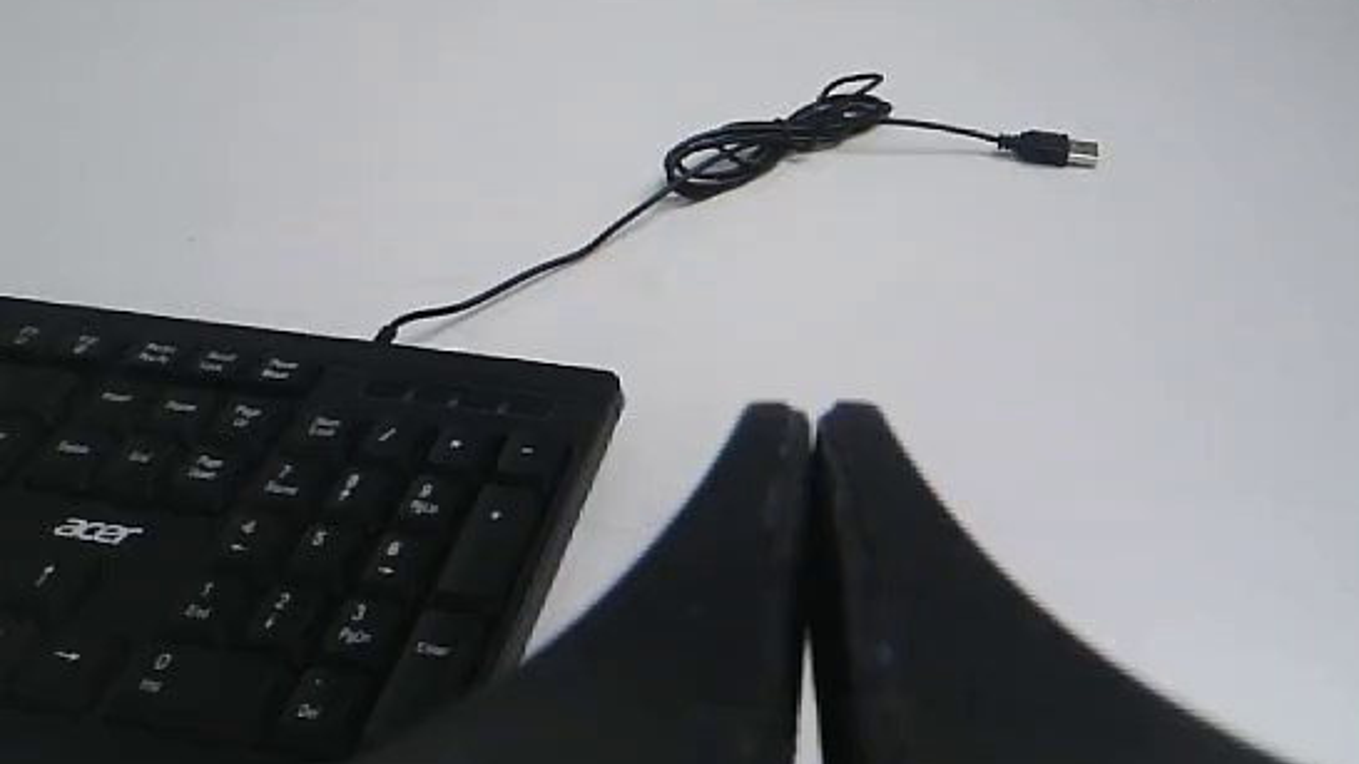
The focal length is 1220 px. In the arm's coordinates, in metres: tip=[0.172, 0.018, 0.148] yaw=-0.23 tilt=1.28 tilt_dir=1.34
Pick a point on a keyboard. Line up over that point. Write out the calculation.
Keyboard: at (247, 546)
Going straight down, the gripper lands: below the image
Offset right in the image ≈ -0.124 m
Offset up in the image ≈ 0.103 m
Image right, in the arm's axes = (cos(yaw), sin(yaw)) = (cos(-0.23), sin(-0.23)) = (0.974, -0.228)
Image up, in the arm's axes = (-sin(yaw), cos(yaw)) = (0.228, 0.974)
Move = offset right * image right + offset up * image up = -0.124 * (0.974, -0.228) + 0.103 * (0.228, 0.974) = (-0.097, 0.129) m
Goal = tip + move = (0.172, 0.018) + (-0.097, 0.129) = (0.075, 0.147) m
Distance to move = sqrt((-0.097)^2 + 0.129^2) = 0.161 m
Lined up before the move (within 0.02 m)? 0.161 >= 0.02, so no
